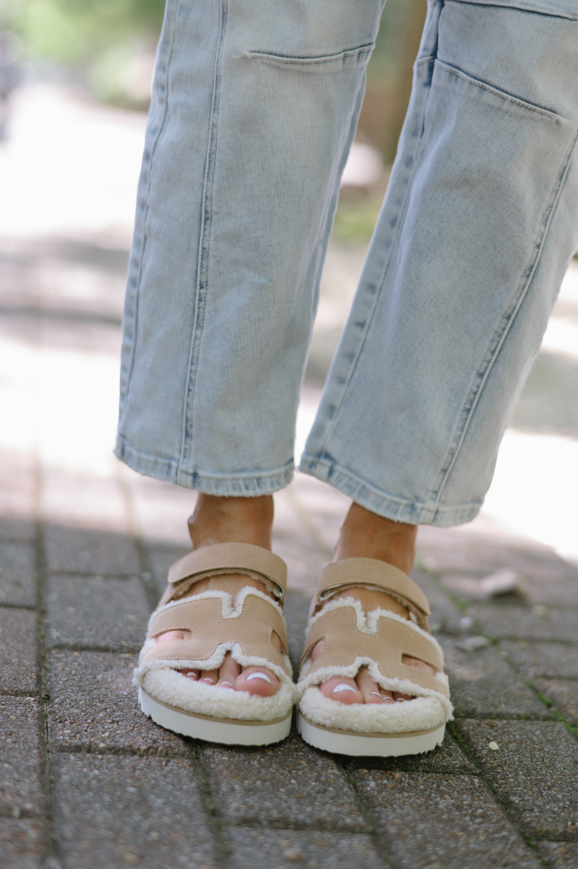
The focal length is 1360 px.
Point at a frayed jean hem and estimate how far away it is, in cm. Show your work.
Pixel: (385, 499)
Edges: (300, 467), (470, 521)
Apparent span = √((470 - 300)² + (521 - 467)²) = 178 px
True span ≈ 13.6 cm
Depth = focal length · true span / apparent span = 1360 · 13.6 / 178 = 103.9 cm
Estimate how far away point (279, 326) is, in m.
1.01
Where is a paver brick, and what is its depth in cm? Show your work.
Pixel: (282, 787)
Edges: (206, 770), (359, 806)
Apparent span = √((359 - 206)² + (806 - 770)²) = 157 px
True span ≈ 10.4 cm
Depth = focal length · true span / apparent span = 1360 · 10.4 / 157 = 90.1 cm
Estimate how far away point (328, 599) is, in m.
1.03
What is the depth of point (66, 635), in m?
1.07
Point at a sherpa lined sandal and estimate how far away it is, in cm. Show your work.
Pixel: (213, 646)
Edges: (209, 741), (229, 543)
Apparent span = √((229 - 209)² + (741 - 543)²) = 199 px
True span ≈ 14.2 cm
Depth = focal length · true span / apparent span = 1360 · 14.2 / 199 = 97.0 cm
